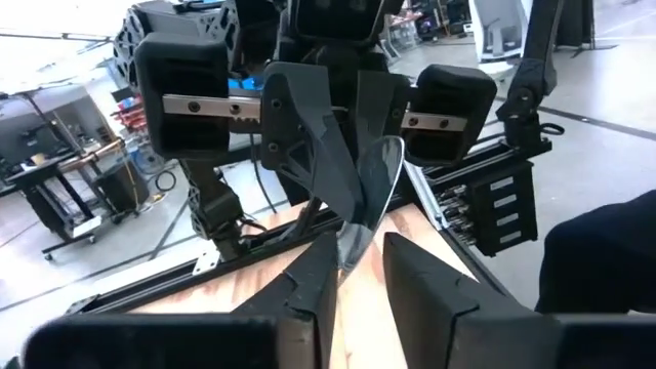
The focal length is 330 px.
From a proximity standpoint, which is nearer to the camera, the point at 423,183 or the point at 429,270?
the point at 429,270

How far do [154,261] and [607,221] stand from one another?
106.6 cm

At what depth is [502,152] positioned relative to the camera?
26.82 inches

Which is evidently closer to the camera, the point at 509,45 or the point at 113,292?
the point at 113,292

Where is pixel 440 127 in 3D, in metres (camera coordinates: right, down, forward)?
(0.071, -0.039, 0.216)

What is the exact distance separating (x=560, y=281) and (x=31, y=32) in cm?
566.2

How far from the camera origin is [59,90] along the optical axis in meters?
4.041

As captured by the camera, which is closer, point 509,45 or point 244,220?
point 244,220

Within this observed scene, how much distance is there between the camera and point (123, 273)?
78.2 cm

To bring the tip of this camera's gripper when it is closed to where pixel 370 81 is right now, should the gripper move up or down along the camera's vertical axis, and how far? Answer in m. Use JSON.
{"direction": "up", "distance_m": 0.082}

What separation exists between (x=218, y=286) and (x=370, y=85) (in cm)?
54.5

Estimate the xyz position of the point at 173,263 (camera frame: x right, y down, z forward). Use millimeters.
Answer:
(-347, 168, 730)

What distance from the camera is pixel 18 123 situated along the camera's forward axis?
3.784m

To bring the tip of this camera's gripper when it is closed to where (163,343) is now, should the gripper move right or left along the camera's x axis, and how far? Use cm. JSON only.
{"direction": "left", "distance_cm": 2.9}

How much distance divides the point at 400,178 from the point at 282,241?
25.6 cm

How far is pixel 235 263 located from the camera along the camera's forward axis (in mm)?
649

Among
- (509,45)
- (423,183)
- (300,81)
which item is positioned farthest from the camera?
(509,45)

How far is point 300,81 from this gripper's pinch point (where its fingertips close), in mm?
110

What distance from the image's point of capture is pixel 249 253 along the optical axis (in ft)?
2.140

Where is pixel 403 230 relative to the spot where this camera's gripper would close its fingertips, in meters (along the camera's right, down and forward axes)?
(0.116, 0.054, 0.471)

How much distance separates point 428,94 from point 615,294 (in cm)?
85.5

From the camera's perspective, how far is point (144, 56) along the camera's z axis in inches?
6.43

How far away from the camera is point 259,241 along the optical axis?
0.680 m

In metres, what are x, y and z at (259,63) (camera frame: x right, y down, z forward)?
(-0.074, -0.130, 0.345)

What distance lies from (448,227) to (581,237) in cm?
48.1

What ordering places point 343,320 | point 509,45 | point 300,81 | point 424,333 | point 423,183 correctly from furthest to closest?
point 509,45, point 423,183, point 343,320, point 300,81, point 424,333

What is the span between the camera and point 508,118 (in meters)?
0.650
